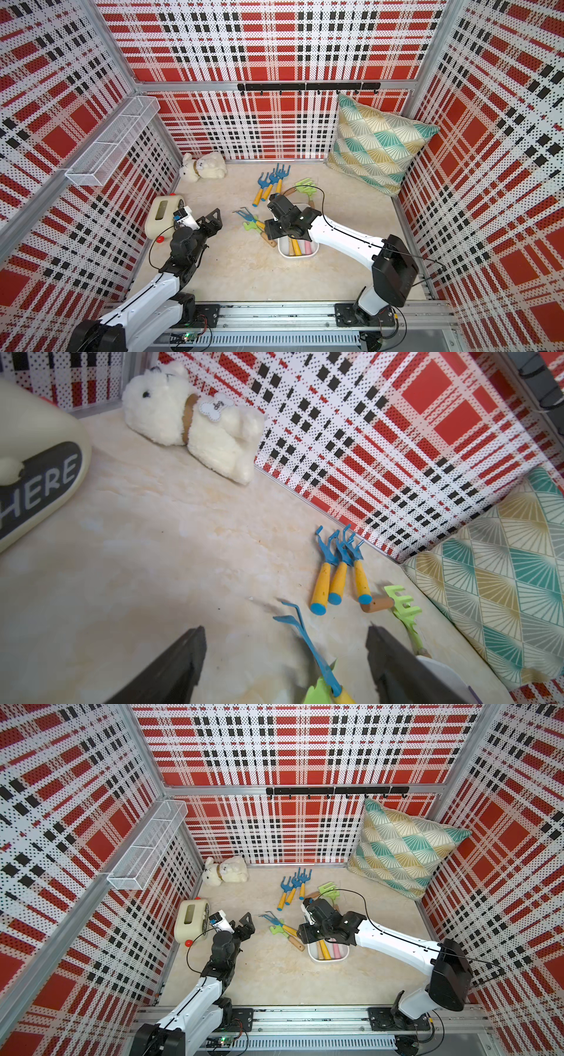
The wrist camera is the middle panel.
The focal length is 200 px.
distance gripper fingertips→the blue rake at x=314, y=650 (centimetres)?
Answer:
18.0 centimetres
